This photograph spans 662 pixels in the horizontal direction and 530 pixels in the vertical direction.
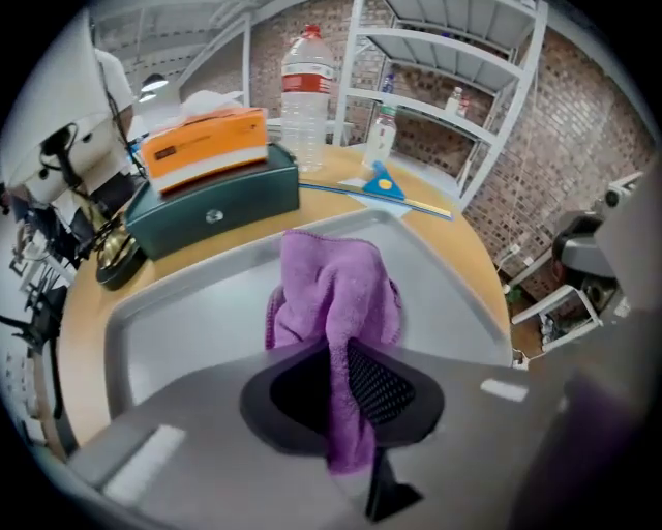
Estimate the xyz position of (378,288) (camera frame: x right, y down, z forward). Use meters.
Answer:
(0.034, 0.020, 0.116)

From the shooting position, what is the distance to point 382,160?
1.254 ft

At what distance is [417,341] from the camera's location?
123 millimetres

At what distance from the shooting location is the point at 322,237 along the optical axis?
12.3 centimetres

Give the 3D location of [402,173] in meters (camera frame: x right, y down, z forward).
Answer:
(0.220, -0.286, 0.435)

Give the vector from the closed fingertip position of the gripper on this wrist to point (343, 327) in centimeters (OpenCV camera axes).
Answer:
(-0.1, -1.0, -1.2)

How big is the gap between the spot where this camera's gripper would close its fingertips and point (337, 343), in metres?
0.015

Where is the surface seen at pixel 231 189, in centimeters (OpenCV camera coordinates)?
(-12.6, -8.9, 16.0)

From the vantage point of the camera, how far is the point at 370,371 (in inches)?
2.86

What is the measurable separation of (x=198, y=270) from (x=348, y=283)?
0.143 metres

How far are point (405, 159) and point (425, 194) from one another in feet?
3.392

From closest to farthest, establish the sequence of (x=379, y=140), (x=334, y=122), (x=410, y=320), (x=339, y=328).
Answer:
(x=339, y=328), (x=410, y=320), (x=379, y=140), (x=334, y=122)

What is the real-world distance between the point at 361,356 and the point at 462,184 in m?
1.514

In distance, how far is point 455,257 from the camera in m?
0.224

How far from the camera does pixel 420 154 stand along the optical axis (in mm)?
1163

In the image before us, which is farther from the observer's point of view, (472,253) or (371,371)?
(472,253)

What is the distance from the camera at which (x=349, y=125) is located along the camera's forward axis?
1125 mm

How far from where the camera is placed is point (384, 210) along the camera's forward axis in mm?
213

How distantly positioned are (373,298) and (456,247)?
0.780 ft

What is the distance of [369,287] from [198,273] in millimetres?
160

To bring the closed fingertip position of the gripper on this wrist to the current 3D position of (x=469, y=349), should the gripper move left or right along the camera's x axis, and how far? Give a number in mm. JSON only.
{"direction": "right", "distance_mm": 132}

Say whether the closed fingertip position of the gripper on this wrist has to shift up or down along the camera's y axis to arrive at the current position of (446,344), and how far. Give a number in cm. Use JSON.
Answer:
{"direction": "down", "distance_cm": 2.6}

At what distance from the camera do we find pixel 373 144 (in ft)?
1.175

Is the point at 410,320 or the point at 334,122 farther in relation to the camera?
the point at 334,122

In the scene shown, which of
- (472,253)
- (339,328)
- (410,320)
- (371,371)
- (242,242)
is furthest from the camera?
(472,253)

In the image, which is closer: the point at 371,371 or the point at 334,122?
the point at 371,371

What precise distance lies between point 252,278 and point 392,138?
0.470 m
